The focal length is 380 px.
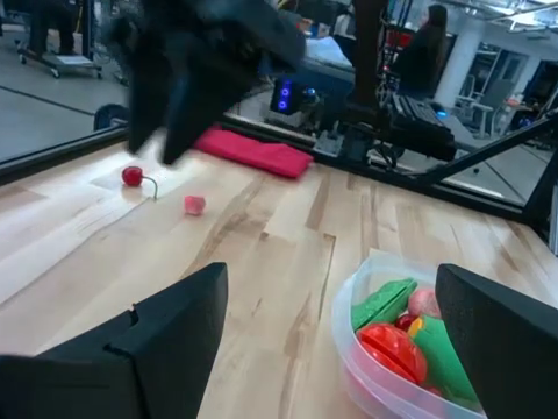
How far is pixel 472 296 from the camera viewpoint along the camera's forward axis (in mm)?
85

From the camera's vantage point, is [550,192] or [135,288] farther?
[550,192]

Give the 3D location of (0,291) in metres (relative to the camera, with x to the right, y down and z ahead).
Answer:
(-0.207, 0.061, 0.289)

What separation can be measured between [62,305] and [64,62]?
449.5cm

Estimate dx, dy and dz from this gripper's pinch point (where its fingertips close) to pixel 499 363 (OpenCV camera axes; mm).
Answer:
(30, 12, -33)

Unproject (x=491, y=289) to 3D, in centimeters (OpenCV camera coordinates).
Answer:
(4.9, 1.8, 8.3)

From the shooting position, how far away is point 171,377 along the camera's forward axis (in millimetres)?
70

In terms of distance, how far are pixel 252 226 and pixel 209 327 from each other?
1.302ft

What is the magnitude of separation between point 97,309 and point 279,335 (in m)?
0.144

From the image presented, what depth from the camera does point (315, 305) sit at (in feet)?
1.172

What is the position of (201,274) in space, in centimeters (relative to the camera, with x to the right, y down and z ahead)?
(-2.0, 1.6, 9.7)

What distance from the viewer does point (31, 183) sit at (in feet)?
1.457

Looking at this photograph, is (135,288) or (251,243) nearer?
(135,288)

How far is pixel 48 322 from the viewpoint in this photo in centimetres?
27.4

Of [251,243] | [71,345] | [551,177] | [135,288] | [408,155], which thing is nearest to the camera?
[71,345]

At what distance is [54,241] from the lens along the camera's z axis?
1.163 ft

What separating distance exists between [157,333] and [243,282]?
11.93 inches

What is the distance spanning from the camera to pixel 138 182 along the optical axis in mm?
519

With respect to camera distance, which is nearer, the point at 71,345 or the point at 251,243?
the point at 71,345

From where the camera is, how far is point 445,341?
28.0 cm

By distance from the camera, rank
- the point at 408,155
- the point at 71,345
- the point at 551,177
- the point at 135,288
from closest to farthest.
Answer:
the point at 71,345 → the point at 135,288 → the point at 551,177 → the point at 408,155

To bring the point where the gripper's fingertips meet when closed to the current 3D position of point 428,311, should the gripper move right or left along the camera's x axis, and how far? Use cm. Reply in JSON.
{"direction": "right", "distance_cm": 11.5}

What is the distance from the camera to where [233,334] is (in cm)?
30.2

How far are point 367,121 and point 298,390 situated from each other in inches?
22.31

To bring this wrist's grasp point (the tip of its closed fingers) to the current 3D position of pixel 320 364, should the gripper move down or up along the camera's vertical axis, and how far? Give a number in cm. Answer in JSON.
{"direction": "down", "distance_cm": 10.2}

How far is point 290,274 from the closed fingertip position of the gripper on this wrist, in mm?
292

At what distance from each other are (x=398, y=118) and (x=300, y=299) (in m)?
0.874
